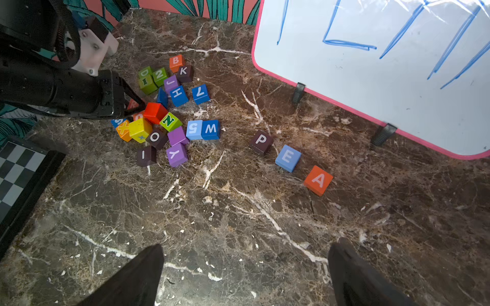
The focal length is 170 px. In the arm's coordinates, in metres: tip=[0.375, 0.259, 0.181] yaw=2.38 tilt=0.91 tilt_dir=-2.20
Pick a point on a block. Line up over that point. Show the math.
Block: pixel (318, 180)
Where the gripper would land: (262, 247)
Offset right in the picture ≈ 0.085 m
Offset up in the picture ≈ 0.084 m
Picture right, in the arm's axes = (cos(yaw), sin(yaw)) = (cos(2.38), sin(2.38)) = (-0.724, 0.690)
Picture up, in the arm's axes = (-sin(yaw), cos(yaw)) = (-0.690, -0.724)
Move = offset right * picture right + offset up * picture up = 0.085 * (-0.724, 0.690) + 0.084 * (-0.690, -0.724) = (-0.119, -0.002) m
Target = tip + move = (0.375, 0.259) + (-0.119, -0.002) = (0.256, 0.257) m
Distance to move = sqrt((-0.119)^2 + (-0.002)^2) = 0.119 m
Already lined up (within 0.02 m)? 0.119 >= 0.02, so no
